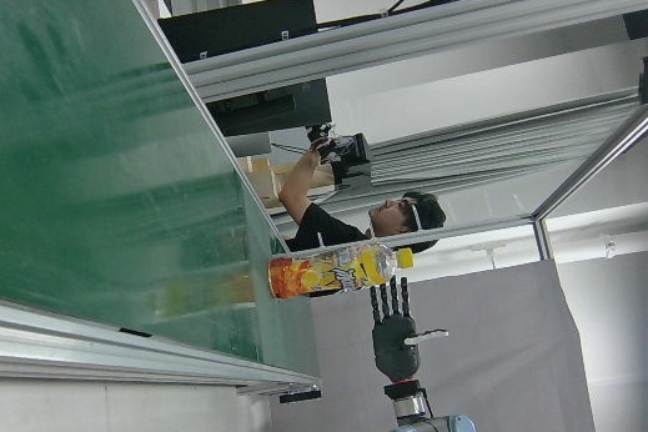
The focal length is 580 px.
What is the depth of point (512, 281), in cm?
176.8
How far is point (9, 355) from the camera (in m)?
0.20
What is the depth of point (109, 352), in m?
0.29
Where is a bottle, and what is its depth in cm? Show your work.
Position in the image: (357, 265)
Opposite edges: (337, 246), (345, 290)
Size in pixels = √((345 − 337)² + (290 − 246)²) = 45 px
Physical size ≈ 7.7 cm
Depth = focal length × physical size ÷ size in pixels = 580 × 7.7 ÷ 45 = 99.2 cm
